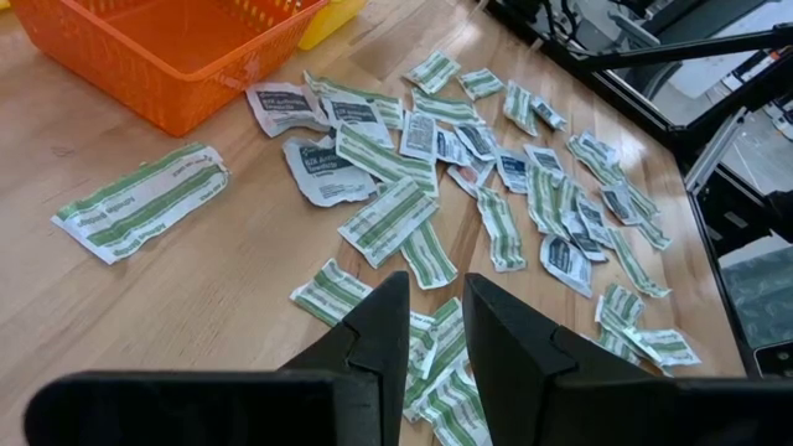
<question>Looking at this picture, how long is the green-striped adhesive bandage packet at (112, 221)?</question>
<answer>0.081 metres</answer>
